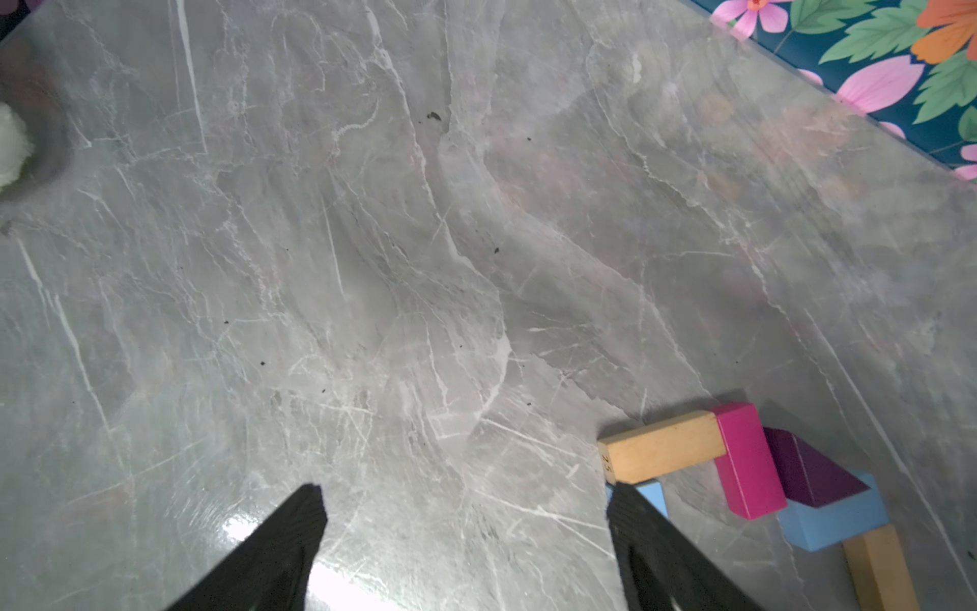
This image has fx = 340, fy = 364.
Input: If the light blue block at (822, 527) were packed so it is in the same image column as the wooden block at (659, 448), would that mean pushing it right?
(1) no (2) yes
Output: (1)
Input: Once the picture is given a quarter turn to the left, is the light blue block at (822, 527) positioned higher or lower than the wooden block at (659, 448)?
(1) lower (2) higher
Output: (2)
